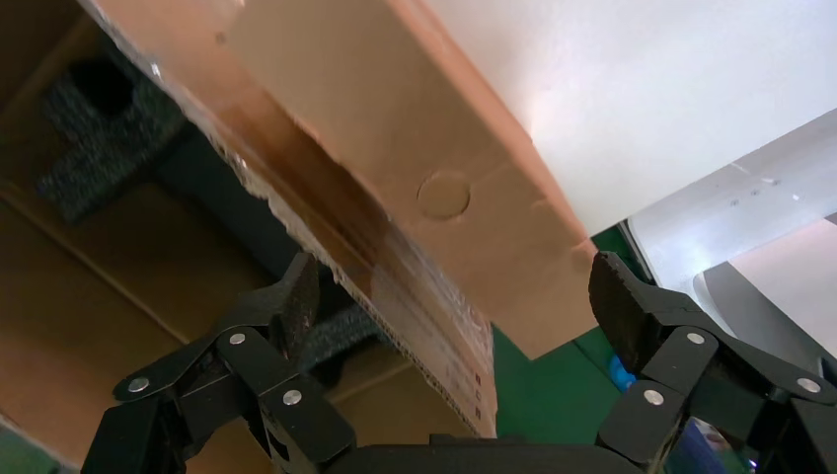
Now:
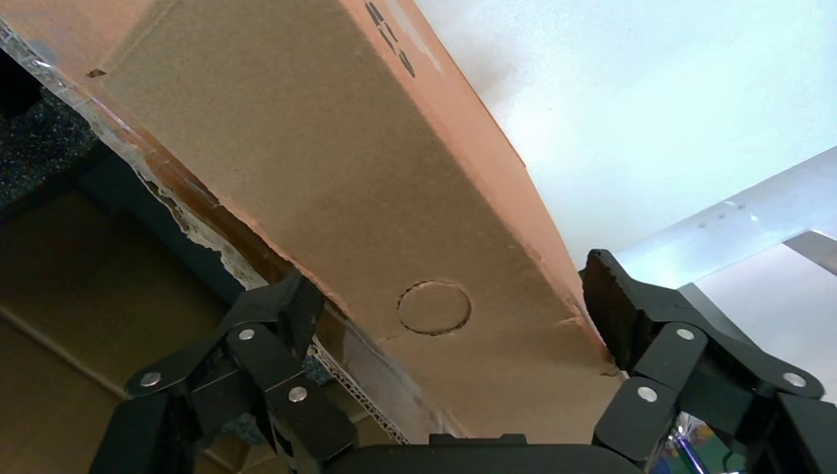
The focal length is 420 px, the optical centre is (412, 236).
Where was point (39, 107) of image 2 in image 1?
[131, 109]
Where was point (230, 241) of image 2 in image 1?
[274, 188]
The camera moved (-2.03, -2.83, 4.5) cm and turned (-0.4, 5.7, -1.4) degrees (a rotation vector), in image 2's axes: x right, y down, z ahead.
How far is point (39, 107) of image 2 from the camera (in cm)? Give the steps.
In image 1: (131, 109)
Lens distortion: too large to triangulate
Depth ~ 29.1 cm
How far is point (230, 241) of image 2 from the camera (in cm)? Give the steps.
In image 1: (274, 188)
Lens distortion: small
Without the rotation = (274, 188) rotated by (0.4, -5.7, 1.4) degrees = (227, 179)
Shift in y = 179 - 241 = -62 px
Pixels from centre = 179 - 236 = -57 px
Depth = (focal length * move down - pixels from centre * move ahead) / shift = (420 * (-2.83) - (-57) * 4.5) / (-62) = (-1188.6 - (-256.5)) / (-62) = -932.1 / (-62) = 15.0 cm
